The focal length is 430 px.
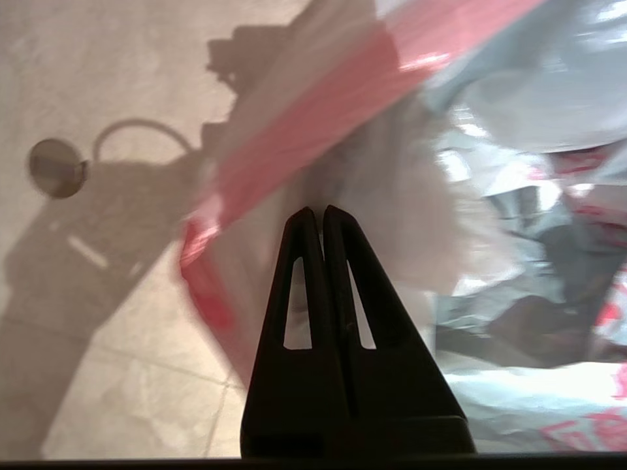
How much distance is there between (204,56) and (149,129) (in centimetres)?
8.8

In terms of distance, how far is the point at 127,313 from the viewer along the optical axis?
0.447 meters

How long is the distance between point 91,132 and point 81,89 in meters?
0.041

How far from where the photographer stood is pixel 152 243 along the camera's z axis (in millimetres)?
429

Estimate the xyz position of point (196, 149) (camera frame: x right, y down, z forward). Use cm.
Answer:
(-11.6, -8.4, 40.8)

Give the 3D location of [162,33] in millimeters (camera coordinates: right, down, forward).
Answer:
(-142, -188, 385)

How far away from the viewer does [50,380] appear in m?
0.468

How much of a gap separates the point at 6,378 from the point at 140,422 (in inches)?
6.55

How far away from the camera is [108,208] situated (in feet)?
1.383

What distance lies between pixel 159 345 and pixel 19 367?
0.176 metres

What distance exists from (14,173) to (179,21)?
230 mm

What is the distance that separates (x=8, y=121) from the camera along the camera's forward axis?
40.3 centimetres

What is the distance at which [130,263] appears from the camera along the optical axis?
434 mm

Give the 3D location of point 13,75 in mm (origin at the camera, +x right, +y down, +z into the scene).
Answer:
(-296, -157, 393)

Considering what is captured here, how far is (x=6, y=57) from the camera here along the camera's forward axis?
0.390 m

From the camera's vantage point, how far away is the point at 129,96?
1.305 feet

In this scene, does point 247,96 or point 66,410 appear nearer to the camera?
point 247,96

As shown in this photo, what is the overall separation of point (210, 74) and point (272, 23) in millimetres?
73

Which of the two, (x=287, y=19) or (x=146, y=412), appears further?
(x=146, y=412)

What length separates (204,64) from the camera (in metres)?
0.391
